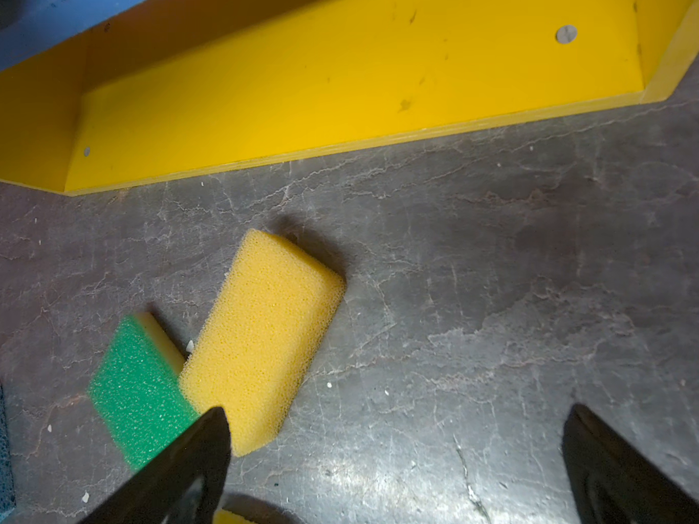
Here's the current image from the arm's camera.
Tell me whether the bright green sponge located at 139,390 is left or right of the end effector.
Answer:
left
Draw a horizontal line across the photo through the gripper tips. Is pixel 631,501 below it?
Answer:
yes
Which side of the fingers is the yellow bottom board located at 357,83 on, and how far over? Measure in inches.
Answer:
left 0.9 in
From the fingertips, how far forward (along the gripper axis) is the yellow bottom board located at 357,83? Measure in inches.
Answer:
about 7.0 in
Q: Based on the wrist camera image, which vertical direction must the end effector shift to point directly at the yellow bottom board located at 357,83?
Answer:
up
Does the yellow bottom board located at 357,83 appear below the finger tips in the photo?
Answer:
no
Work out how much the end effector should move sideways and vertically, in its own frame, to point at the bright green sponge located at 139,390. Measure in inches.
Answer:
left 7.2 in / down 4.6 in
